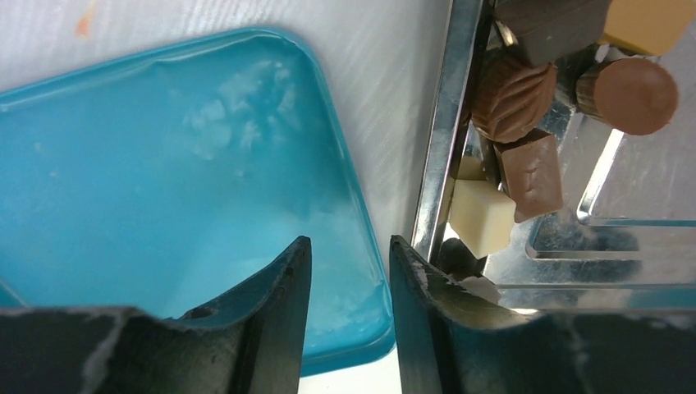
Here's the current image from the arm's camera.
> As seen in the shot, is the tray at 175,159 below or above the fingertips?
above
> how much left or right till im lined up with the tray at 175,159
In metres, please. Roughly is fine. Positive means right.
-0.07
